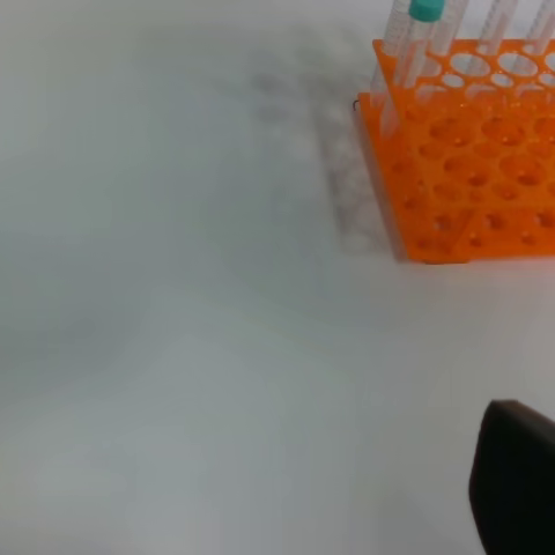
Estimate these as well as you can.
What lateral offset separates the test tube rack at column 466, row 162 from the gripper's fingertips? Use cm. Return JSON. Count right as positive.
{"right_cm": 16.2}

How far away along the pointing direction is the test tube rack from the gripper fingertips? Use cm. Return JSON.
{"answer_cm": 31.1}

